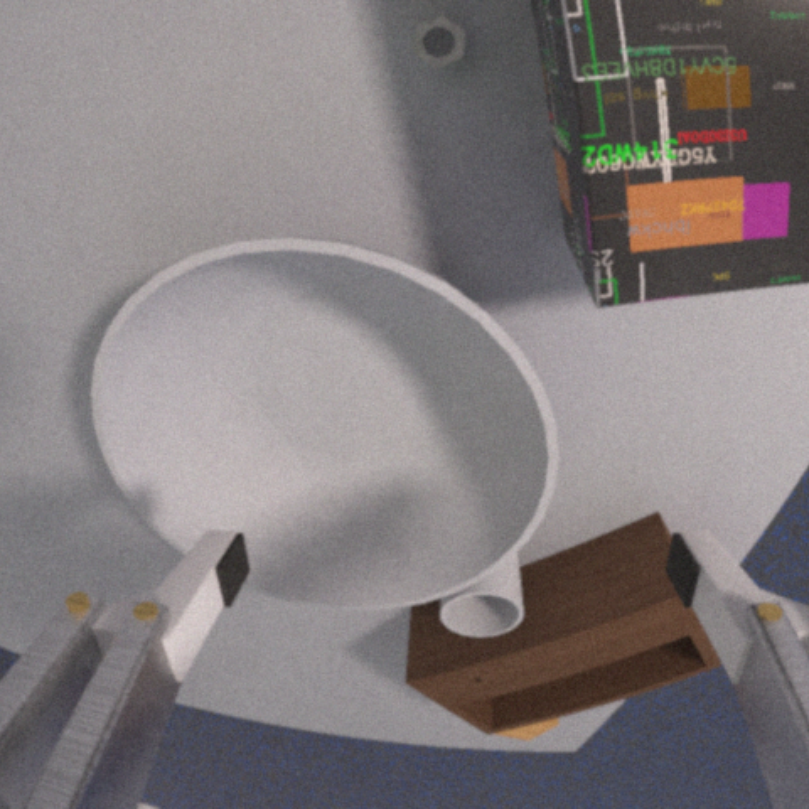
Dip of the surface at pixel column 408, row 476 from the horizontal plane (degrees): 35°
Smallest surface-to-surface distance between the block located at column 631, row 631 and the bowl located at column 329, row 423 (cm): 5.1 centimetres
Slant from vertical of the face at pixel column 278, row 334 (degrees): 87°
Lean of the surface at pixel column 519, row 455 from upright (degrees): 29°
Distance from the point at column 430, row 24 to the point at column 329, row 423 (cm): 13.8 centimetres
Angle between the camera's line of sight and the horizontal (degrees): 53°
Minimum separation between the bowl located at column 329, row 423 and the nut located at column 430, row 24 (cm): 5.2 centimetres
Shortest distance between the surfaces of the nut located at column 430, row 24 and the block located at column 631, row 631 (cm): 19.3 centimetres
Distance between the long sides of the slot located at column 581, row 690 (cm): 3.8 centimetres
